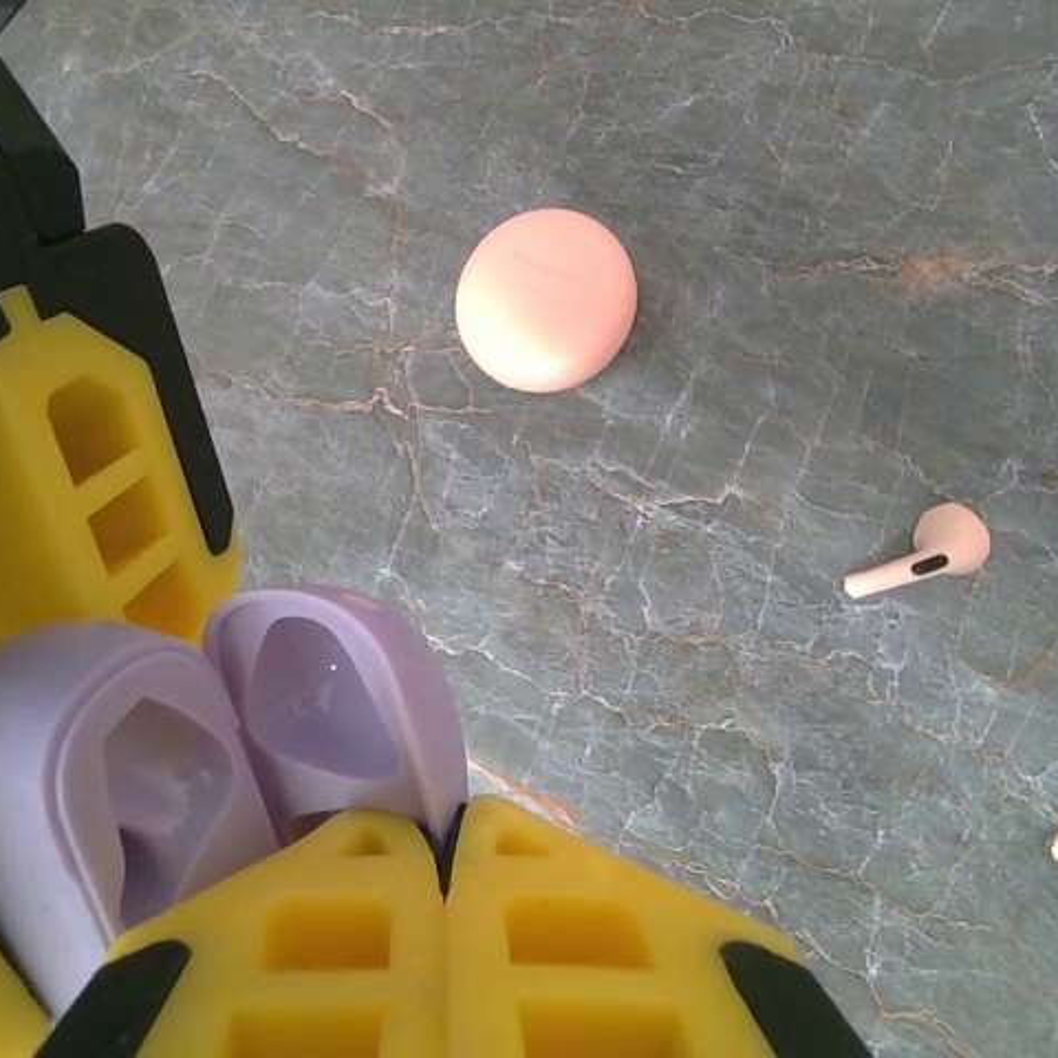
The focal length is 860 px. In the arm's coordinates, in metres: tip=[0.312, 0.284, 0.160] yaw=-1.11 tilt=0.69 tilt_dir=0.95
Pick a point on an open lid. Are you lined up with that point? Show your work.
Open lid: pixel (316, 702)
Spot straight below the gripper: (651, 728)
Gap right in the picture ≈ -0.007 m
Gap up in the picture ≈ 0.017 m
Picture right, in the arm's axes = (cos(yaw), sin(yaw)) = (cos(-1.11), sin(-1.11)) = (0.445, -0.896)
Picture up, in the arm's axes = (-sin(yaw), cos(yaw)) = (0.896, 0.445)
Move = gap right · picture right + gap up · picture up = -0.007 · (0.445, -0.896) + 0.017 · (0.896, 0.445) = (0.012, 0.014) m
Goal = tip + move = (0.312, 0.284) + (0.012, 0.014) = (0.324, 0.298) m
Distance to move = √(0.012² + 0.014²) = 0.018 m
Lined up (within 0.02 m)? 0.018 < 0.02, so yes
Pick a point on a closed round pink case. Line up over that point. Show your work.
Closed round pink case: pixel (545, 300)
Spot straight below the gripper: (651, 728)
Gap right in the picture ≈ -0.020 m
Gap up in the picture ≈ 0.111 m
Picture right, in the arm's axes = (cos(yaw), sin(yaw)) = (cos(-1.11), sin(-1.11)) = (0.445, -0.896)
Picture up, in the arm's axes = (-sin(yaw), cos(yaw)) = (0.896, 0.445)
Move = gap right · picture right + gap up · picture up = -0.020 · (0.445, -0.896) + 0.111 · (0.896, 0.445) = (0.091, 0.067) m
Goal = tip + move = (0.312, 0.284) + (0.091, 0.067) = (0.403, 0.351) m
Distance to move = √(0.091² + 0.067²) = 0.113 m
Lined up already (within 0.02 m)? 0.113 ≥ 0.02, so no
